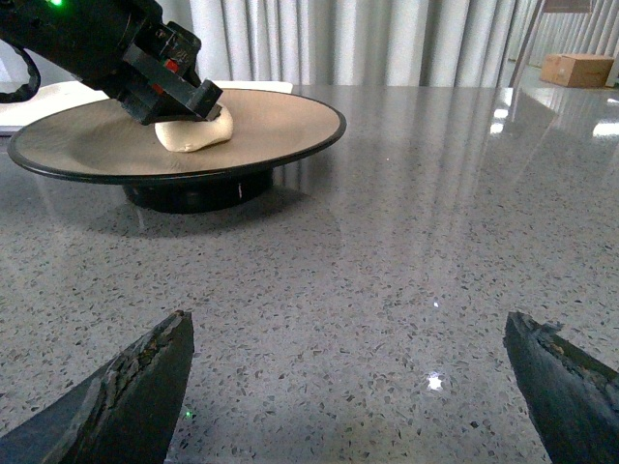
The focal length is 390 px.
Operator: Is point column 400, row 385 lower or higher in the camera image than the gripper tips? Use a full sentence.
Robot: Point column 400, row 385 is lower in the camera image.
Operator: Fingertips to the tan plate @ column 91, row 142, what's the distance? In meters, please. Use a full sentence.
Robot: The tan plate @ column 91, row 142 lies roughly 0.262 metres from the fingertips.
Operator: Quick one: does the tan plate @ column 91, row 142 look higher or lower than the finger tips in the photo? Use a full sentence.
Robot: The tan plate @ column 91, row 142 is higher in the photo.
